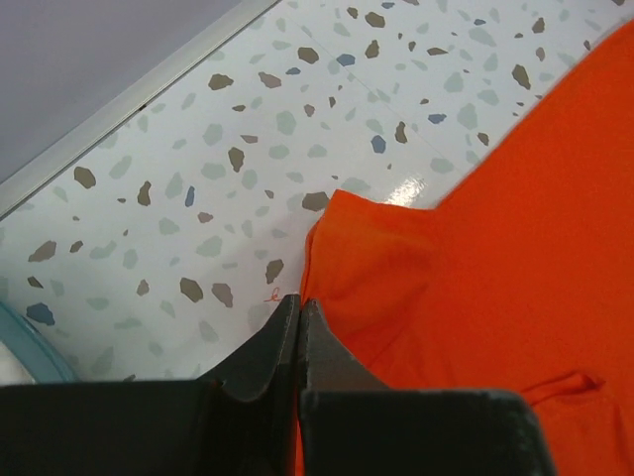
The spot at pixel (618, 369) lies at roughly 0.285 m from the camera.
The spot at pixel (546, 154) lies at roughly 0.319 m from the camera.
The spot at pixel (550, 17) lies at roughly 0.355 m from the camera.
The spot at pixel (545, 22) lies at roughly 0.353 m from the camera.
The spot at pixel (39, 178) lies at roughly 0.287 m from the camera.
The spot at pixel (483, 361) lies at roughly 0.280 m from the camera.
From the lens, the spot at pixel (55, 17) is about 0.238 m away.
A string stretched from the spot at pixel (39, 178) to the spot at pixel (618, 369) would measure 0.457 m.
